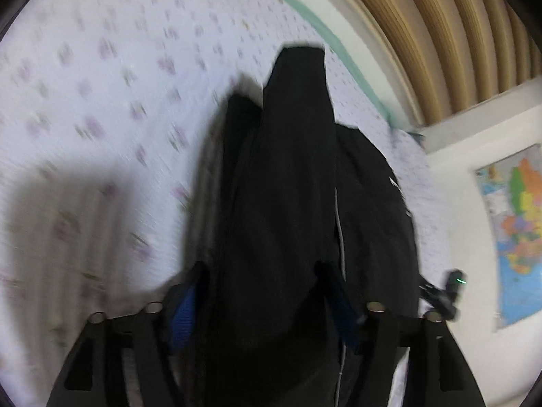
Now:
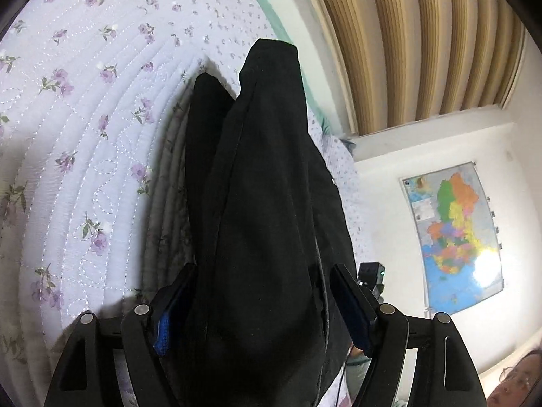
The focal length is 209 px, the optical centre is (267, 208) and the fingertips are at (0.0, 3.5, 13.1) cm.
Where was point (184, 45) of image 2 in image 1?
[212, 67]
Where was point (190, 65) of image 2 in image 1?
[222, 84]
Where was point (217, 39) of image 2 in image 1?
[252, 51]
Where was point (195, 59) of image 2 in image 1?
[226, 77]
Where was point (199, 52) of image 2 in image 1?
[231, 70]
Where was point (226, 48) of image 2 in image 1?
[263, 58]
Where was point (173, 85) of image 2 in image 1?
[206, 107]
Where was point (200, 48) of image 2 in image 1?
[233, 64]
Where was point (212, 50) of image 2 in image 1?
[247, 63]
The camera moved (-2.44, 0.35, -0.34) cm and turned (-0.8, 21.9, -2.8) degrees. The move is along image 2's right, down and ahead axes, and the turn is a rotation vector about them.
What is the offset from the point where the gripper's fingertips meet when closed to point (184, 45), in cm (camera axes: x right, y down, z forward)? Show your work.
Same point in image 1: (212, 67)
Lens distortion: too large to triangulate
Depth by eye ≈ 12.1 cm
Right of the camera ≈ -6.7 cm
Down from the camera ≈ -13.1 cm
From the fingertips = (right, down, depth) - fingertips = (-6.7, -13.1, 12.1) - (0.0, 3.5, 13.1) = (-6.7, -16.6, -1.0) cm
Between the fingers? no
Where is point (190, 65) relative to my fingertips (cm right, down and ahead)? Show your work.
Same point in image 1: (222, 84)
Lens distortion: too large to triangulate
Depth by eye ≈ 12.8 cm
Right of the camera ≈ -6.1 cm
Down from the camera ≈ -11.2 cm
From the fingertips = (right, down, depth) - fingertips = (-6.1, -11.2, 12.8) - (0.0, 3.5, 13.1) = (-6.1, -14.7, -0.3) cm
Between the fingers? no
